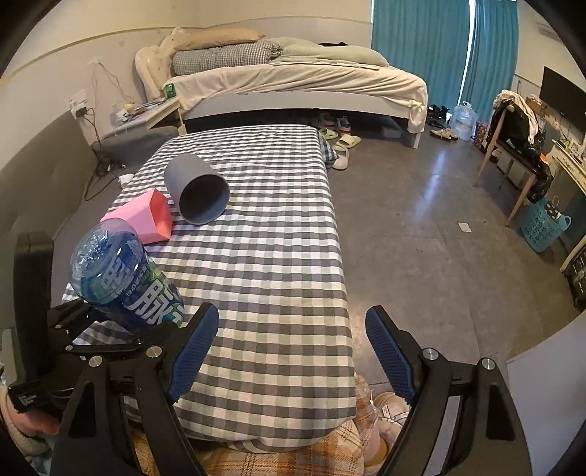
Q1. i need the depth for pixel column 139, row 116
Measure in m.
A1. 0.937 m

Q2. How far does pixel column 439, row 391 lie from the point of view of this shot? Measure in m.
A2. 0.048 m

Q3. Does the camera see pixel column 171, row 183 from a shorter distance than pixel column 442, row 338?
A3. yes

